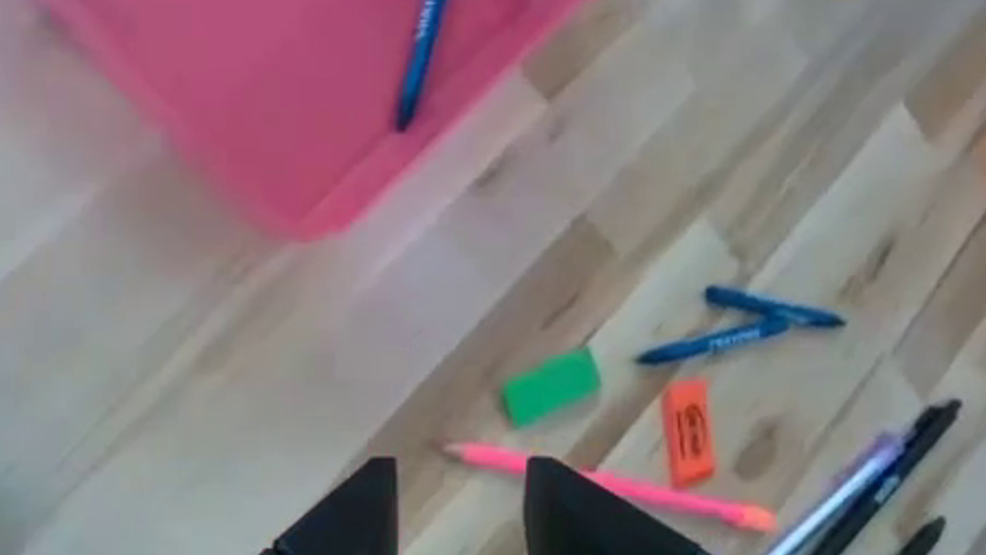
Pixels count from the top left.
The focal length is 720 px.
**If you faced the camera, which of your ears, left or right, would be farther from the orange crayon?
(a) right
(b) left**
(a)

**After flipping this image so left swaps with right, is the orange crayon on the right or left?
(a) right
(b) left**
(b)

